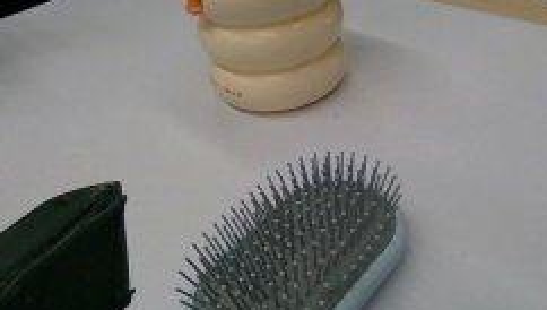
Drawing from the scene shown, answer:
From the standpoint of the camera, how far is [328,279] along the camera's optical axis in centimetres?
20.4

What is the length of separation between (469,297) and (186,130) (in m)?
0.222

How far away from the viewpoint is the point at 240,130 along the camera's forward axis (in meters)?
0.344

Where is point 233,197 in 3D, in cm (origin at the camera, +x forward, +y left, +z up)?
(29.2, 2.2, -2.5)

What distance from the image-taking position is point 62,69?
0.471m

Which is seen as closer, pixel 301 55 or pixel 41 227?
pixel 41 227

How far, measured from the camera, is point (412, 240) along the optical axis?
0.796 ft

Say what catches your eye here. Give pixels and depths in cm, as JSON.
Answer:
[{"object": "cup", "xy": [272, 19], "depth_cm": 30.5}, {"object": "hairbrush", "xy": [290, 272], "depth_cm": 20.7}]

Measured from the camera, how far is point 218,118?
361 millimetres

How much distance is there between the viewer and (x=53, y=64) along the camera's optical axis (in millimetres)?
480

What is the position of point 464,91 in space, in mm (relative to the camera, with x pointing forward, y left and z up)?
(333, -134, 44)

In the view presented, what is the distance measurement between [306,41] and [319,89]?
0.125ft

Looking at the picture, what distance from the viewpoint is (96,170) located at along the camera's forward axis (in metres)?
0.336

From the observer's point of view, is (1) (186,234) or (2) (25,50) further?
(2) (25,50)

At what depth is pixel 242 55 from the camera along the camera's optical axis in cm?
32.1

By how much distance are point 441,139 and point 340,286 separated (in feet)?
0.459

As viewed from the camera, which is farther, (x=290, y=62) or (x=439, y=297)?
(x=290, y=62)

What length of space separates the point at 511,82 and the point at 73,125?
325 mm
